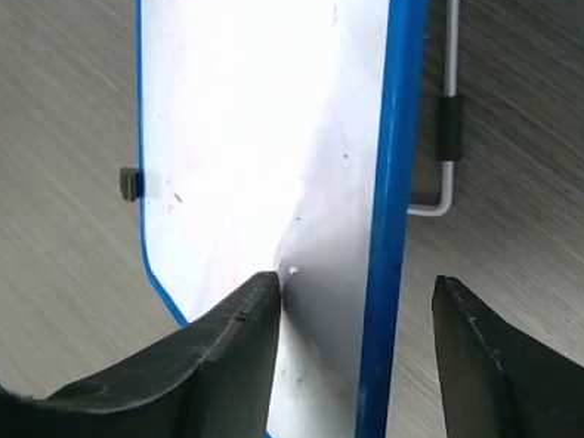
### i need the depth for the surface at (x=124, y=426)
Roughly 57 millimetres.

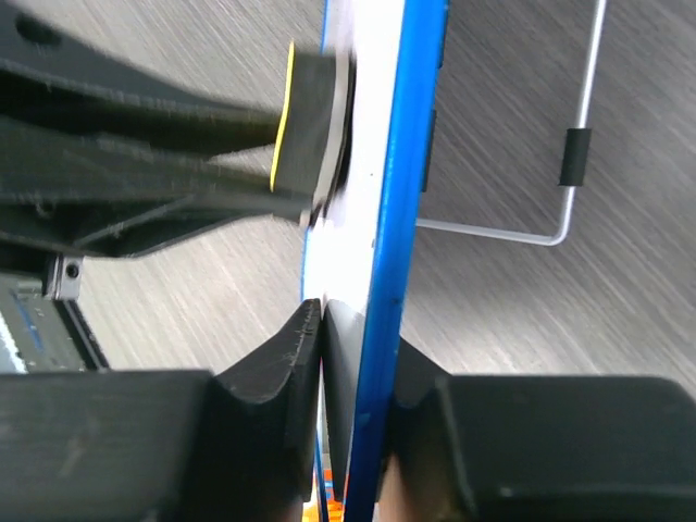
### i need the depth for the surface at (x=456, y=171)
Roughly 247 millimetres.

